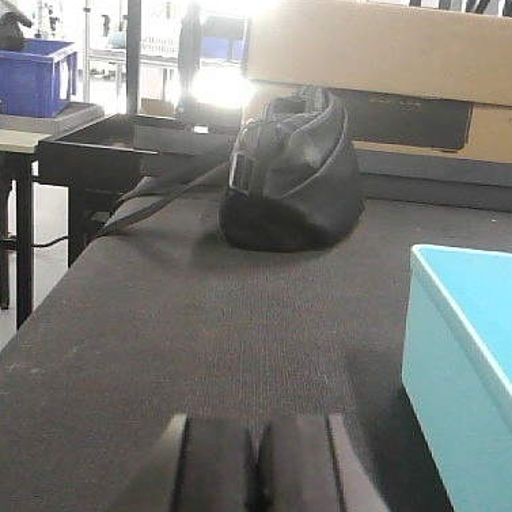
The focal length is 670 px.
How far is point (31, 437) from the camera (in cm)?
39.6
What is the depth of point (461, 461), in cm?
34.5
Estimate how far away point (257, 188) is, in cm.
73.2
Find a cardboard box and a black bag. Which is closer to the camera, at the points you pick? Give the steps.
Cardboard box: at (466, 74), depth ≈ 108.7 cm
Black bag: at (291, 196), depth ≈ 74.8 cm
Depths: 74.8 < 108.7
Answer: black bag
